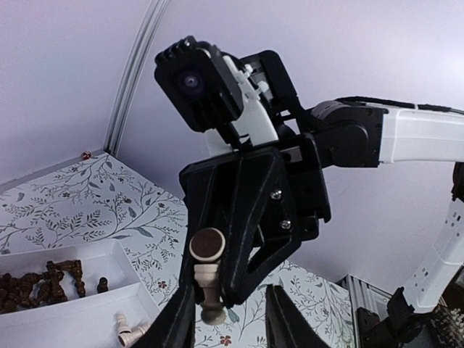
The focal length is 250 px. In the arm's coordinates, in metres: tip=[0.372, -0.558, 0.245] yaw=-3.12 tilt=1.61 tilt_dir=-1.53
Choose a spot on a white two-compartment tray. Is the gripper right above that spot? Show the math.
White two-compartment tray: at (77, 322)
Where the gripper would land: (230, 295)
Offset right in the image ≈ -0.098 m
Offset up in the image ≈ 0.065 m (as if seen from straight overhead; perspective puts the point's pixel below the landing spot)
Image right, in the arm's axes = (cos(yaw), sin(yaw)) = (cos(-3.12), sin(-3.12)) = (-1.000, -0.022)
Image up, in the arm's axes = (-sin(yaw), cos(yaw)) = (0.022, -1.000)
Move = offset right × image right + offset up × image up = -0.098 × (-1.000, -0.022) + 0.065 × (0.022, -1.000) = (0.099, -0.063) m
New position = tip + move = (0.372, -0.558) + (0.099, -0.063) = (0.471, -0.621) m
Length of the move = √(0.099² + (-0.063)²) = 0.117 m
Lined up (within 0.02 m)? 0.117 ≥ 0.02, so no
